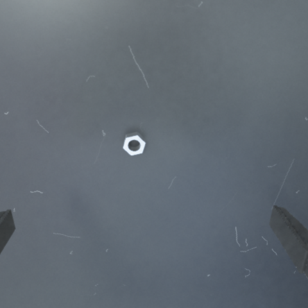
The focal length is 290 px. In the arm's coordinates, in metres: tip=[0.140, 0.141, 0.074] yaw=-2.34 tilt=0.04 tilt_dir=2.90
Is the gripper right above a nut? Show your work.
Nut: pixel (131, 149)
Spot straight below the gripper: (141, 158)
Error right in the image ~ -0.004 m
Error up in the image ~ 0.007 m
Image right, in the arm's axes = (cos(yaw), sin(yaw)) = (cos(-2.34), sin(-2.34)) = (-0.696, -0.718)
Image up, in the arm's axes = (-sin(yaw), cos(yaw)) = (0.718, -0.696)
Move = error right * image right + error up * image up = -0.004 * (-0.696, -0.718) + 0.007 * (0.718, -0.696) = (0.008, -0.002) m
New position = tip + move = (0.140, 0.141) + (0.008, -0.002) = (0.148, 0.139) m
Distance to move = sqrt(0.008**2 + (-0.002)**2) = 0.008 m
Lined up (within 0.02 m)? 0.008 < 0.02, so yes
